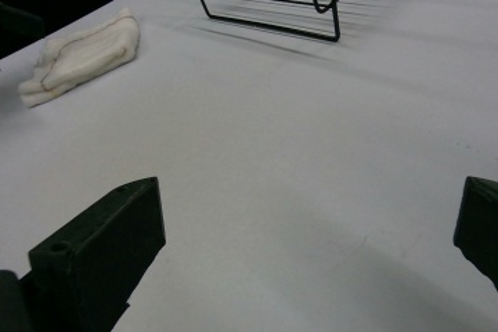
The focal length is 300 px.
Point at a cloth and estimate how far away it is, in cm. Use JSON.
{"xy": [80, 56], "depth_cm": 36.7}
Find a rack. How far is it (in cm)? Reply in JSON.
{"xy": [277, 17], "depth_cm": 33.2}
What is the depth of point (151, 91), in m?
0.29
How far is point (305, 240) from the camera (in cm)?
15.4
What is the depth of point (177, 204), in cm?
19.1
